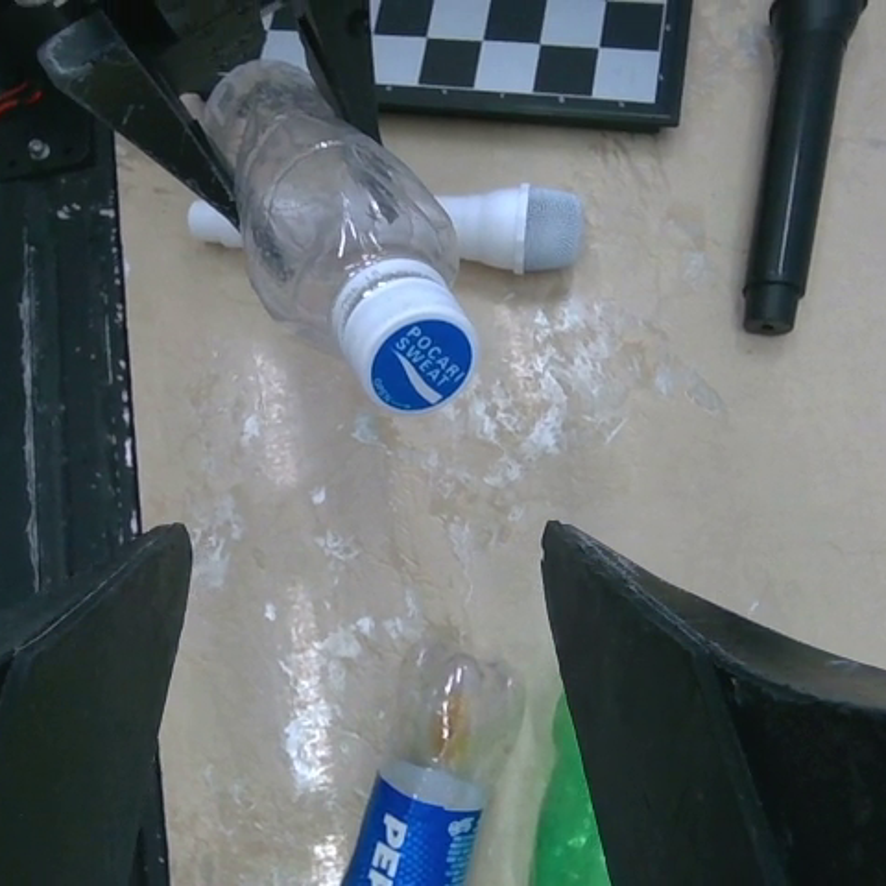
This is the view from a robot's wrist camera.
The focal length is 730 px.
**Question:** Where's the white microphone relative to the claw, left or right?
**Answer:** Right.

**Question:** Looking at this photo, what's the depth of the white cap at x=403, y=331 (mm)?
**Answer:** Roughly 164 mm.

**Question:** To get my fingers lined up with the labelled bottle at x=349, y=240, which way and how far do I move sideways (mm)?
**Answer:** Left: 4 mm.

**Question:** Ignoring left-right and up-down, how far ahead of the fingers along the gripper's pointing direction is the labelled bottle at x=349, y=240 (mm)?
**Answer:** Roughly 76 mm.

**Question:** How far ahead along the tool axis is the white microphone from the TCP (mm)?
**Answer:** Roughly 260 mm.

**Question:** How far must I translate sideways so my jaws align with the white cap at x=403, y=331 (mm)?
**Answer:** Right: 9 mm.

